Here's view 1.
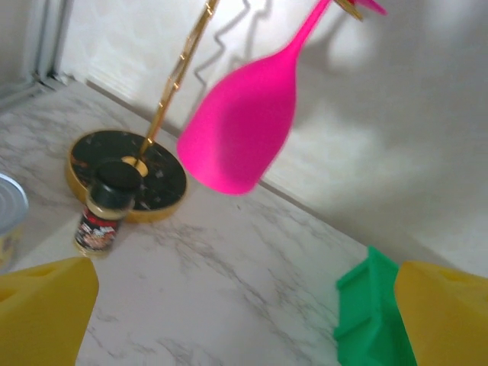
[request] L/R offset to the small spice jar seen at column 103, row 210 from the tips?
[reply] left: 4.9 in
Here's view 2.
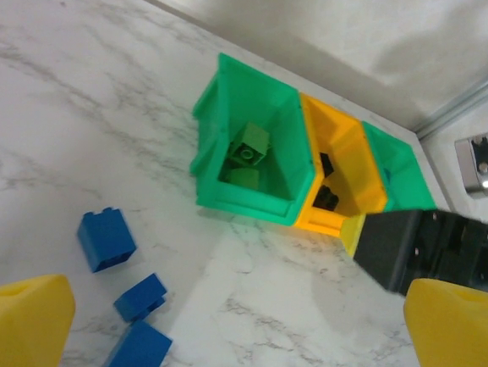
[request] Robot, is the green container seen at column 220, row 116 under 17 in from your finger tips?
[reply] yes
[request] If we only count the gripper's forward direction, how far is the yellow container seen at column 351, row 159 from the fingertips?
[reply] approx. 14.9 in
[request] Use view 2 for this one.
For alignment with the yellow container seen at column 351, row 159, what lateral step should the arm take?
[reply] right: 6.3 in
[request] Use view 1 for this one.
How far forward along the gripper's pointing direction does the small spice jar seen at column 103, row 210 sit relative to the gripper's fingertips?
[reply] approx. 5.5 in
